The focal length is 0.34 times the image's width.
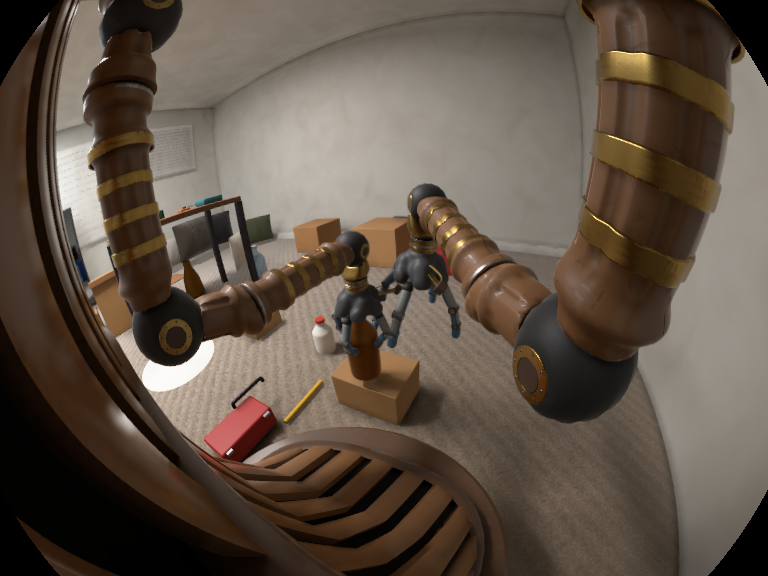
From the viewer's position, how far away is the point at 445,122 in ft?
7.17

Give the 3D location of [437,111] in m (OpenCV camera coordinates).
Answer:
(0.534, -1.761, 2.161)

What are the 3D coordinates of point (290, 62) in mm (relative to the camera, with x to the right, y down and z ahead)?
(-1251, -3018, 2418)

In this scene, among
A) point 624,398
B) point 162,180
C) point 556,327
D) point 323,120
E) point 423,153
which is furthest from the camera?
point 162,180

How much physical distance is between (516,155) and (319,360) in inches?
94.74

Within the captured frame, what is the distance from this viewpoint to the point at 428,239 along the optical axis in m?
0.52

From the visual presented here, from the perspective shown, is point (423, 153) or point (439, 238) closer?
point (439, 238)

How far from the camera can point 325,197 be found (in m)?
3.13

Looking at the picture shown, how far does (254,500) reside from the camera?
0.430 ft

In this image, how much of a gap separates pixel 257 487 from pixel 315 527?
0.09 metres

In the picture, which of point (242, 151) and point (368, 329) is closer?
point (368, 329)

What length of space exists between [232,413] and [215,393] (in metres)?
0.29

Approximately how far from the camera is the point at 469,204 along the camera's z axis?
2466 mm

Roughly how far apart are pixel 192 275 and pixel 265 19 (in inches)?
101.07

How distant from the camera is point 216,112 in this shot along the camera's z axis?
3.25 meters

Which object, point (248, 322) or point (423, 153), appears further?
point (423, 153)

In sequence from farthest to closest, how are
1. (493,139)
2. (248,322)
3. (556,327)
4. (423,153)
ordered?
1. (423,153)
2. (493,139)
3. (248,322)
4. (556,327)

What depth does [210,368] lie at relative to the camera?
1.12 metres

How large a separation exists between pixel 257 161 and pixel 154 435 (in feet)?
13.94

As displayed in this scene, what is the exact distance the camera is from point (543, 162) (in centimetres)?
196.0

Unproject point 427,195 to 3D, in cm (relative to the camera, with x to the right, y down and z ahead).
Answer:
(8.2, -17.4, 46.8)

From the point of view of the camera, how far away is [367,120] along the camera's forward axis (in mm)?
2479

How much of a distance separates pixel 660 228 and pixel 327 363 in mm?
1225
